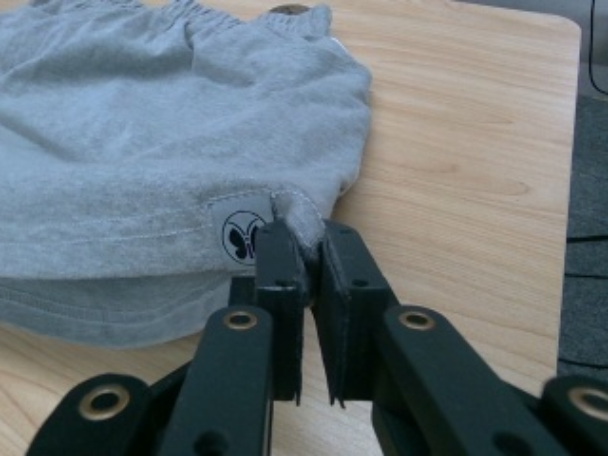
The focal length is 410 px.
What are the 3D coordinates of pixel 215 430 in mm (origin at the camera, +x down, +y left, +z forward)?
(24, 11, 48)

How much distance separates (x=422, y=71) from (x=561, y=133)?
0.111m

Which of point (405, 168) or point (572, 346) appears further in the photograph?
point (572, 346)

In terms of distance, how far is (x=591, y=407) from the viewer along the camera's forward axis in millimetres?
57

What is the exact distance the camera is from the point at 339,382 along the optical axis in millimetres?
81

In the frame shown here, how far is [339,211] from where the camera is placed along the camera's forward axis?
0.809 feet

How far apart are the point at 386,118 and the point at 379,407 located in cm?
25.6

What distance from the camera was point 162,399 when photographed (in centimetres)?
6.2

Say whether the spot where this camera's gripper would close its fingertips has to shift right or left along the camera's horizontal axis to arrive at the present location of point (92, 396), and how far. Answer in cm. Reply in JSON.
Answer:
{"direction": "left", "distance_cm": 2.8}

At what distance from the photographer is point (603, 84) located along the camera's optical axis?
1.361 m

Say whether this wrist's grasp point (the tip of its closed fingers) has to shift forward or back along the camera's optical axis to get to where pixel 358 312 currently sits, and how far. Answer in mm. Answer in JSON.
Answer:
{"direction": "back", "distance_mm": 35}

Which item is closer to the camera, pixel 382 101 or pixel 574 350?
pixel 382 101

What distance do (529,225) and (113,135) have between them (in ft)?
0.818

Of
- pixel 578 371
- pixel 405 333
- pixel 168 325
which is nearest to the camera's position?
pixel 405 333

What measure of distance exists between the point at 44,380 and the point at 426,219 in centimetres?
21.3

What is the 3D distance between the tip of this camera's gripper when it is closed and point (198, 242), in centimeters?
5.8

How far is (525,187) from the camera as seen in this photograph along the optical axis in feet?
0.856

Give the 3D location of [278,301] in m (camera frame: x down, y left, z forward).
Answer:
(0.014, 0.005, 0.078)

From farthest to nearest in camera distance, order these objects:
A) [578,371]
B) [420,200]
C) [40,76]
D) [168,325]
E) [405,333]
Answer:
[578,371] → [40,76] → [420,200] → [168,325] → [405,333]

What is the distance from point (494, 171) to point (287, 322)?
0.761 feet

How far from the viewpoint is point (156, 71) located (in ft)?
0.965

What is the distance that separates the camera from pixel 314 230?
0.109m

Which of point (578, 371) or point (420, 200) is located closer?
point (420, 200)

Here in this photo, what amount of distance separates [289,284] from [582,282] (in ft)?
3.496

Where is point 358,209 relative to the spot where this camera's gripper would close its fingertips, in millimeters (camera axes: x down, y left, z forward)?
(-17, -33, 135)

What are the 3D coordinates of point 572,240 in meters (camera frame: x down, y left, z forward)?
(0.029, -0.624, 1.019)

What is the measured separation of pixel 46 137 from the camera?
9.67 inches
